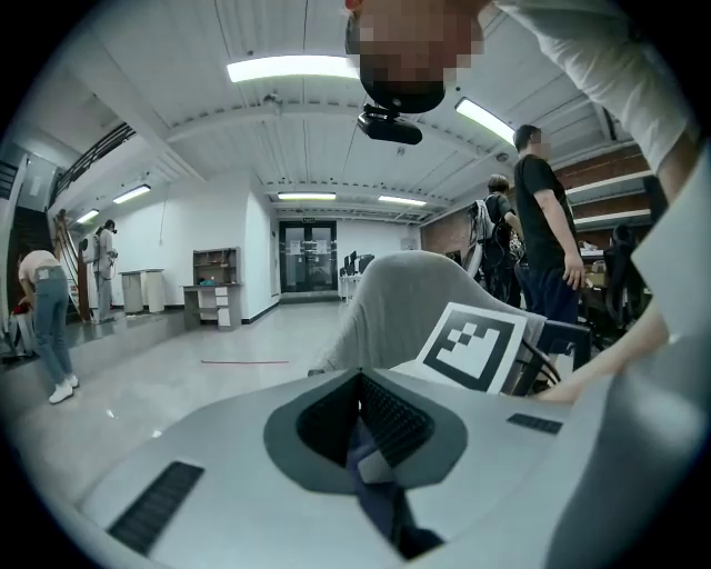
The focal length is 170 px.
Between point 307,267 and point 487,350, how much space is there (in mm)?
4568

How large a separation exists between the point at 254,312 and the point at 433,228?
5265 mm

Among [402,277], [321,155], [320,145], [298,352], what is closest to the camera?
[402,277]

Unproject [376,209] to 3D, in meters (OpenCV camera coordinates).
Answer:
(0.584, -2.108, 4.385)

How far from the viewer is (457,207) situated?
3.784 m

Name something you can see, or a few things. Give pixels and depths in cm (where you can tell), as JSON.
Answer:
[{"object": "backrest", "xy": [411, 301], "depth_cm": 38.1}, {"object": "cloth", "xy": [372, 490]}]

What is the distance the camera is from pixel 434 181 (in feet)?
10.709

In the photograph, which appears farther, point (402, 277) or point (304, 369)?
point (304, 369)

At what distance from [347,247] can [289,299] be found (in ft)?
7.002

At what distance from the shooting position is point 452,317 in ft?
0.388

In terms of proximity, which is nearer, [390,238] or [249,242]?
[249,242]

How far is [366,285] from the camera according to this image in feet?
1.154

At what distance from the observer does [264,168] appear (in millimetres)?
2570

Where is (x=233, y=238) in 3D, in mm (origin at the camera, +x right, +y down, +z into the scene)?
(-2063, -795, 2417)

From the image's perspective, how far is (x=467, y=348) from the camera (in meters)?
0.095

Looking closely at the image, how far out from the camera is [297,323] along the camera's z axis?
2.689 meters

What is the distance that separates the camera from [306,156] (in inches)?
95.83

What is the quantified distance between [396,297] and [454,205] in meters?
4.888
